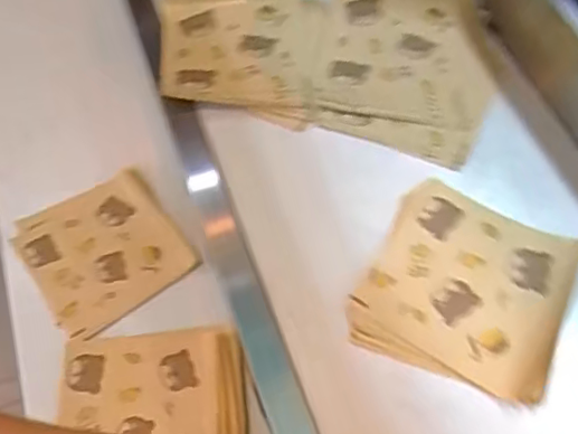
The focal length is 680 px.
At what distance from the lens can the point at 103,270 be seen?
67.8 centimetres

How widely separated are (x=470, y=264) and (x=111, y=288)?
34.8 cm

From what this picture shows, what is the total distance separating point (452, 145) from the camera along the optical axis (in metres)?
0.597

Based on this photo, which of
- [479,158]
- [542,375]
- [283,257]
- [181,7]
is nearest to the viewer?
[542,375]

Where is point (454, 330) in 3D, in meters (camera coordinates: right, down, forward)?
(0.123, 0.084, 0.499)

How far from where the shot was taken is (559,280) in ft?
1.668

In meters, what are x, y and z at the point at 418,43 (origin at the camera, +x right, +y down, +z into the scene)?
(0.128, -0.172, 0.667)

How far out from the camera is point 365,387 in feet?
1.592

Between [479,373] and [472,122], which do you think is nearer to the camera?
[479,373]

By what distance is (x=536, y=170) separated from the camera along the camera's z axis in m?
0.627

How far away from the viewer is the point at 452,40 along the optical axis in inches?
26.54

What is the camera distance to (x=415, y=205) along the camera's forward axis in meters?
0.556

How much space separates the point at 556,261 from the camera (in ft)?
1.711

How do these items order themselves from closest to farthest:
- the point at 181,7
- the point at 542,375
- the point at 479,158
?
the point at 542,375 < the point at 479,158 < the point at 181,7

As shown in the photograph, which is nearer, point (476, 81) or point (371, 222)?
point (371, 222)

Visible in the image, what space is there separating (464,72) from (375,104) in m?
0.105

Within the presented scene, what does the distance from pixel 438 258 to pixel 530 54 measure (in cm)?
28.1

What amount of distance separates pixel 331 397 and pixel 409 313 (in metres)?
0.086

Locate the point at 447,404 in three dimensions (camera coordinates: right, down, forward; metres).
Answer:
(0.112, 0.132, 0.475)

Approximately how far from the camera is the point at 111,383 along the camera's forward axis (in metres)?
0.616

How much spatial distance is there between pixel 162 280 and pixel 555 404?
37.6 cm

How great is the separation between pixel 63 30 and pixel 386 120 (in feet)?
1.903

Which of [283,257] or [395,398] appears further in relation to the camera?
[283,257]
